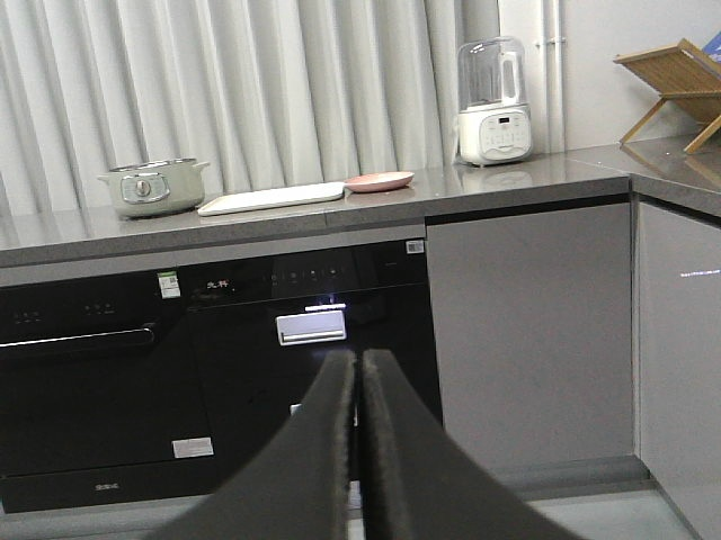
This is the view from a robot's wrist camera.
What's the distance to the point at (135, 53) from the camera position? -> 180.9 cm
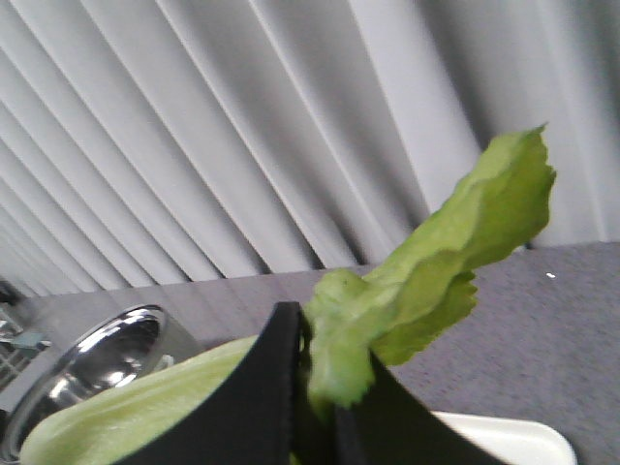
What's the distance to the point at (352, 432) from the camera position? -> 6.6 cm
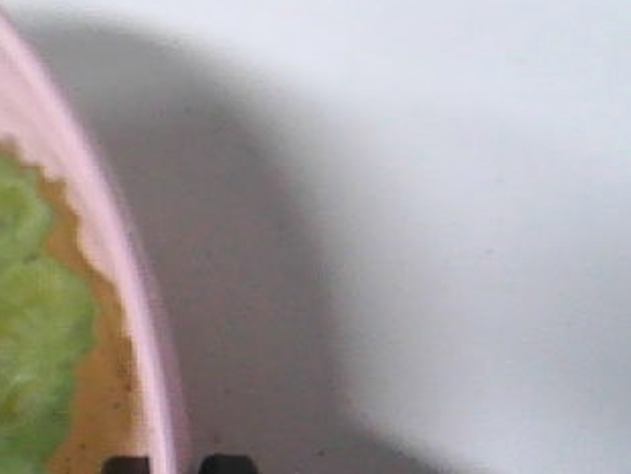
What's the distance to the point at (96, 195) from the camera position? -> 12.4 cm
